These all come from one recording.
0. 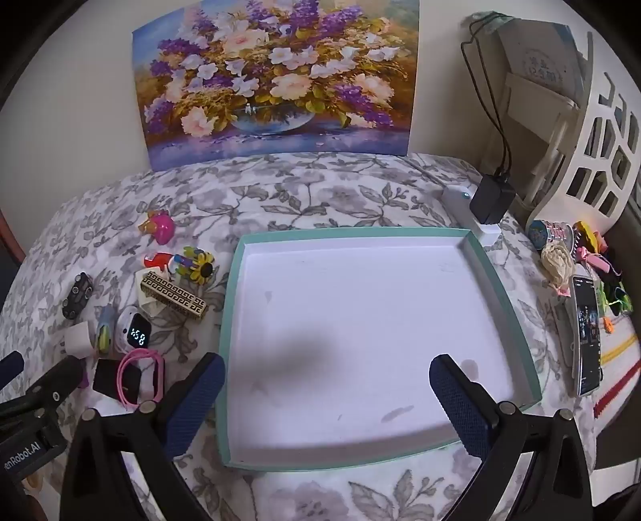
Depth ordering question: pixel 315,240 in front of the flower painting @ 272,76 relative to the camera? Yes
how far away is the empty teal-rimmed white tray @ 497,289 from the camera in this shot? 23.6 cm
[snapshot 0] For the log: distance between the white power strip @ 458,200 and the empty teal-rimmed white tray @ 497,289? 16.6 cm
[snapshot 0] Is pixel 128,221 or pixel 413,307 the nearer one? Pixel 413,307
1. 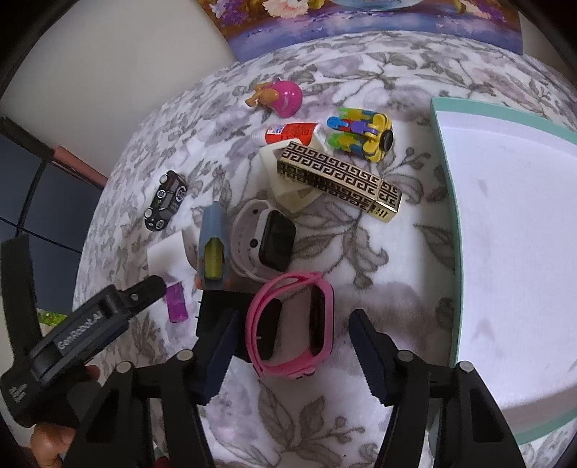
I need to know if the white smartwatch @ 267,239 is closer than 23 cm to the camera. Yes
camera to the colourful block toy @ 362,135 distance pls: 12.8 cm
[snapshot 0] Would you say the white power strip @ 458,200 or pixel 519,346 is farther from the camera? The white power strip @ 458,200
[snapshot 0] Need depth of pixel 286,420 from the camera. 17.9 cm
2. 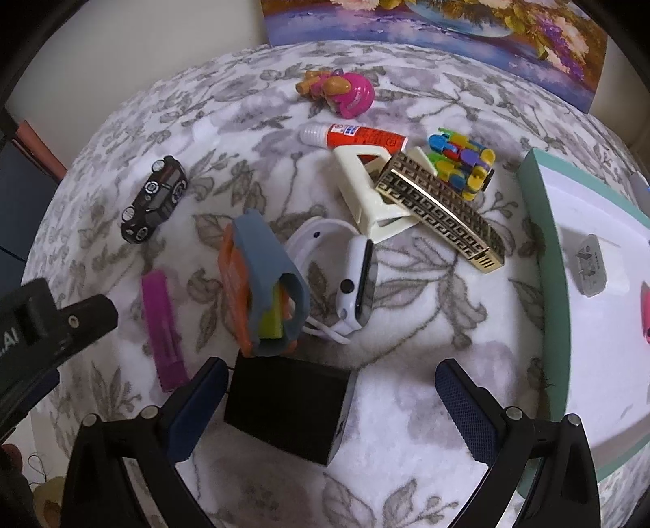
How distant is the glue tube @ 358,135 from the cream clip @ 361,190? 5.8 cm
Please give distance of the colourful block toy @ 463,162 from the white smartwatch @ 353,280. 9.6 cm
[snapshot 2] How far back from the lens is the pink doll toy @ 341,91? 14.5 cm
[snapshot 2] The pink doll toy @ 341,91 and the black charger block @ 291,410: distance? 20.4 cm
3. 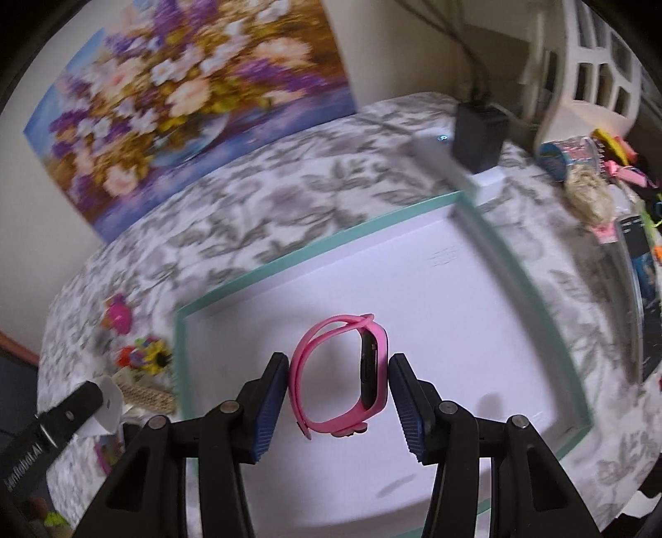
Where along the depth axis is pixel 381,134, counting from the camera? 30.4 cm
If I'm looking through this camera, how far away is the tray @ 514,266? 16.3 cm
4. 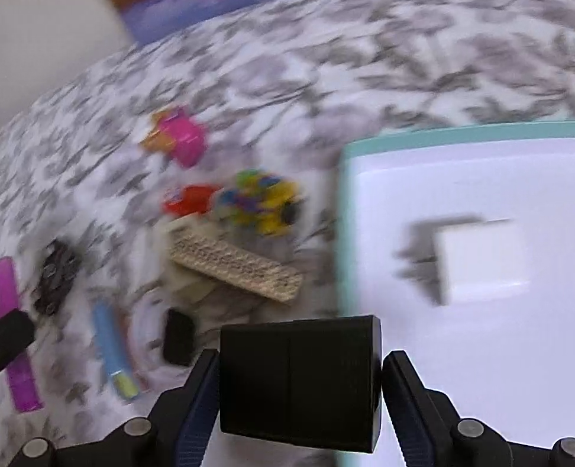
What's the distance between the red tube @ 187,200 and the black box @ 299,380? 18.9 cm
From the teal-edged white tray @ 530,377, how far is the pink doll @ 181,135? 29.0 cm
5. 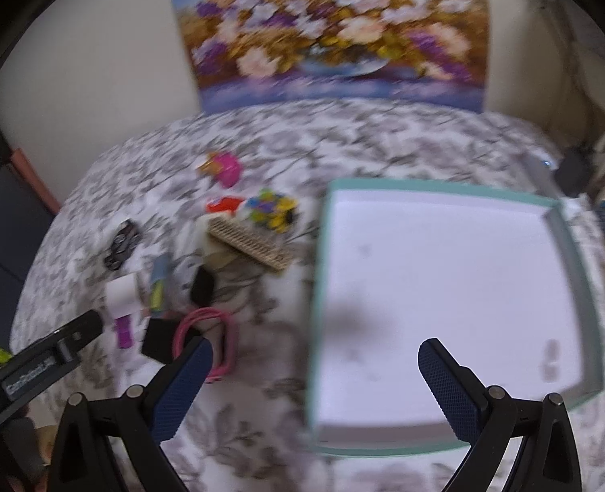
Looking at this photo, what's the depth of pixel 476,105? 33.5 cm
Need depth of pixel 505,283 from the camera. 17.2 cm
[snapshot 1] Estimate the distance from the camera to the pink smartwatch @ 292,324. 14.1 cm
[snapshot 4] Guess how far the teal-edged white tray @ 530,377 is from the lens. 14.8 cm
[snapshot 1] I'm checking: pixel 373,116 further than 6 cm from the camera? Yes
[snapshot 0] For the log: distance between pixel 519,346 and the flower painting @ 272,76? 56.2 cm
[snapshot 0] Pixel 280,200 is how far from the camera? 34.9 cm
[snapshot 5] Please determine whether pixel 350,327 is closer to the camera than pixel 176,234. Yes
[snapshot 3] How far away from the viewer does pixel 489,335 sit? 16.7 cm
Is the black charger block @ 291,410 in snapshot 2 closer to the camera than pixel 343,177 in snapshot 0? Yes
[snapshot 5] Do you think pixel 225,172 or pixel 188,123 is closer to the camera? Pixel 225,172
